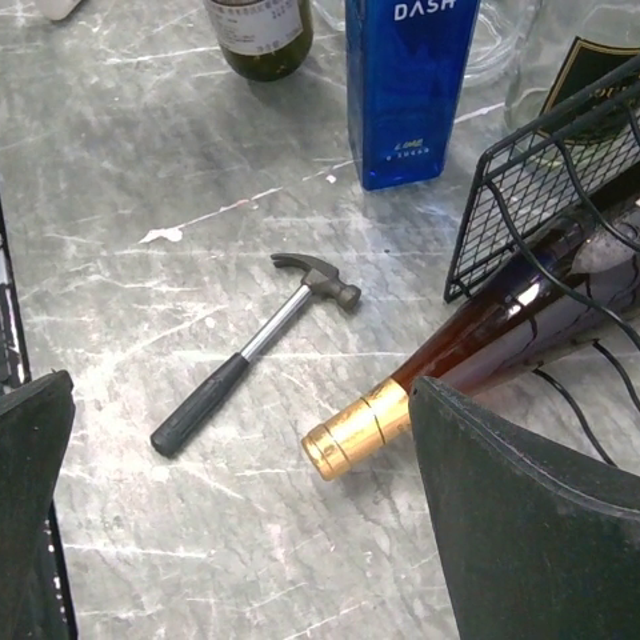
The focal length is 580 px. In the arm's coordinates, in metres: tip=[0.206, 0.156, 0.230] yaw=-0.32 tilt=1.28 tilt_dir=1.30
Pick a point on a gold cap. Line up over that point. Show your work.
Gold cap: pixel (350, 436)
Where the gripper would land: (307, 492)
Offset right in the picture: about 0.028 m
Offset up in the picture: about 0.022 m
Picture right, in the arm's axes = (cos(yaw), sin(yaw)) = (cos(-0.32), sin(-0.32)) = (0.949, -0.315)
Picture up, in the arm's axes = (-sin(yaw), cos(yaw)) = (0.315, 0.949)
Move = offset right * picture right + offset up * picture up = 0.028 * (0.949, -0.315) + 0.022 * (0.315, 0.949) = (0.034, 0.012) m
Target = tip + move = (0.206, 0.156) + (0.034, 0.012) = (0.240, 0.168) m
Distance to move = sqrt(0.034^2 + 0.012^2) = 0.036 m
Lined up already (within 0.02 m)? 0.036 >= 0.02, so no
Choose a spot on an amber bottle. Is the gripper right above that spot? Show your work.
Amber bottle: pixel (518, 326)
Where the gripper would land: (307, 492)
Offset right in the picture: about 0.120 m
Offset up in the picture: about 0.077 m
Picture right, in the arm's axes = (cos(yaw), sin(yaw)) = (cos(-0.32), sin(-0.32)) = (0.949, -0.315)
Picture up, in the arm's axes = (-sin(yaw), cos(yaw)) = (0.315, 0.949)
Move = offset right * picture right + offset up * picture up = 0.120 * (0.949, -0.315) + 0.077 * (0.315, 0.949) = (0.138, 0.035) m
Target = tip + move = (0.206, 0.156) + (0.138, 0.035) = (0.344, 0.191) m
Distance to move = sqrt(0.138^2 + 0.035^2) = 0.142 m
Lined up (within 0.02 m)? 0.142 >= 0.02, so no
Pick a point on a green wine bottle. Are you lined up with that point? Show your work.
Green wine bottle: pixel (263, 27)
Where the gripper would land: (307, 492)
Offset right in the picture: about -0.016 m
Offset up in the picture: about 0.300 m
Picture right, in the arm's axes = (cos(yaw), sin(yaw)) = (cos(-0.32), sin(-0.32)) = (0.949, -0.315)
Picture up, in the arm's axes = (-sin(yaw), cos(yaw)) = (0.315, 0.949)
Move = offset right * picture right + offset up * picture up = -0.016 * (0.949, -0.315) + 0.300 * (0.315, 0.949) = (0.079, 0.290) m
Target = tip + move = (0.206, 0.156) + (0.079, 0.290) = (0.285, 0.446) m
Distance to move = sqrt(0.079^2 + 0.290^2) = 0.301 m
Lined up (within 0.02 m)? 0.301 >= 0.02, so no
